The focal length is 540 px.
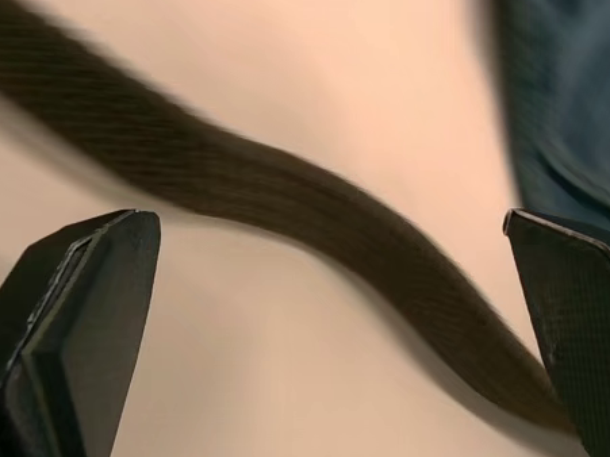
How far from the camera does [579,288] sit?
0.078 meters

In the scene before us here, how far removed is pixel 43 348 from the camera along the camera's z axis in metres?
0.059

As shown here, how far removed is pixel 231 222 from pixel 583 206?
0.138 m

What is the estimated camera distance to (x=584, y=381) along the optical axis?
3.05 inches

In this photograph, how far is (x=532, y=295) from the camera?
3.67 inches

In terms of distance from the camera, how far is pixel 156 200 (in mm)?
126

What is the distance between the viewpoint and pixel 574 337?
8.0cm

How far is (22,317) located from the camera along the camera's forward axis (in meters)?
0.061

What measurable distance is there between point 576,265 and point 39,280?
0.242 feet

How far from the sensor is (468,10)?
19.1cm

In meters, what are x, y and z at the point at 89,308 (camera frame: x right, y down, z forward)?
(-0.027, 0.010, 0.067)

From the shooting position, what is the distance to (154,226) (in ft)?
0.335

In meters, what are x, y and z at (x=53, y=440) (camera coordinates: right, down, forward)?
(-0.030, 0.025, 0.064)

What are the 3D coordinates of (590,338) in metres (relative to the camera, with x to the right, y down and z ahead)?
(0.041, 0.016, 0.076)
